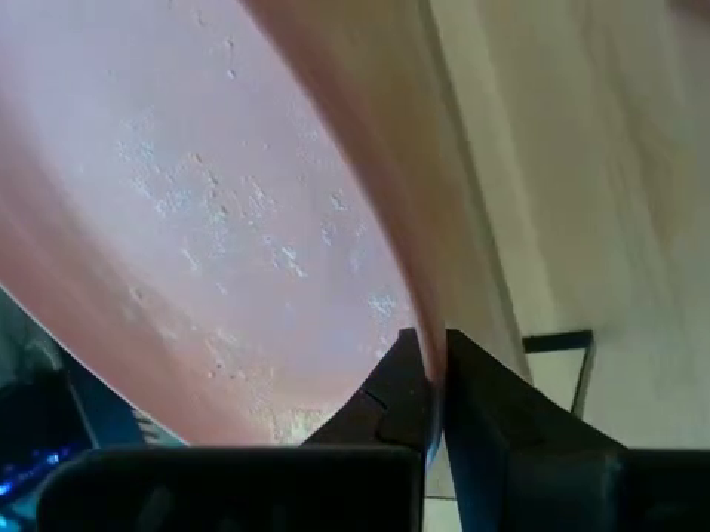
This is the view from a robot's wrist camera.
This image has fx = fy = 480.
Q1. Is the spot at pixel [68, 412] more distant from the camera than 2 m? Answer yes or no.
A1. yes

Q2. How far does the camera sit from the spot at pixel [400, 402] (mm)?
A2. 70 mm, roughly.

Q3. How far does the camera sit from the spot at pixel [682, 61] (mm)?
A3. It's about 225 mm away.

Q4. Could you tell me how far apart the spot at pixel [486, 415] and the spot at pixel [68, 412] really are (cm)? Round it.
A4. I get 285 cm.

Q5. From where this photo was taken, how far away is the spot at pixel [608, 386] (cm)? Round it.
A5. Roughly 29 cm.

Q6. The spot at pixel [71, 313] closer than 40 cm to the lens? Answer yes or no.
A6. yes

